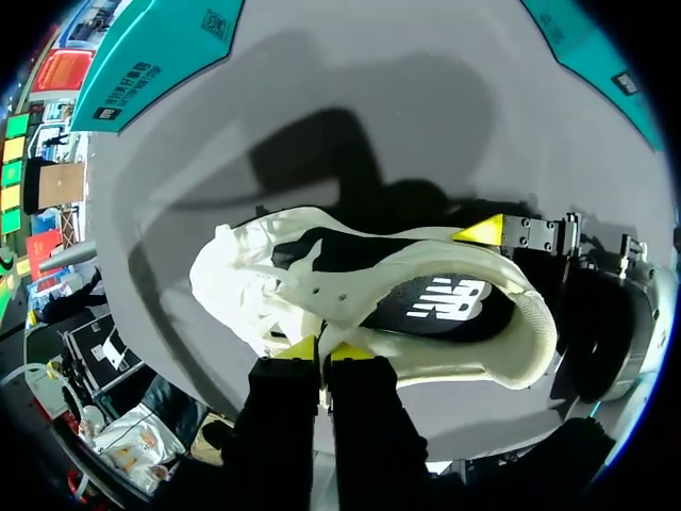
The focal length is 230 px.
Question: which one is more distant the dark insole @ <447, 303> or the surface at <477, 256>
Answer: Looks like the dark insole @ <447, 303>.

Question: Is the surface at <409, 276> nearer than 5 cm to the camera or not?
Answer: No.

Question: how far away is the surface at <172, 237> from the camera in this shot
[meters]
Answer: About 0.258 m.

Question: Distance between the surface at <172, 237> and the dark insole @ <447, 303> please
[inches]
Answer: It comes to 13.0 in.

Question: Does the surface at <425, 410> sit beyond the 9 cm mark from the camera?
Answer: Yes.

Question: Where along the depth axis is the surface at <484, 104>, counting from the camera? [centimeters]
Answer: That's 12.8 cm.

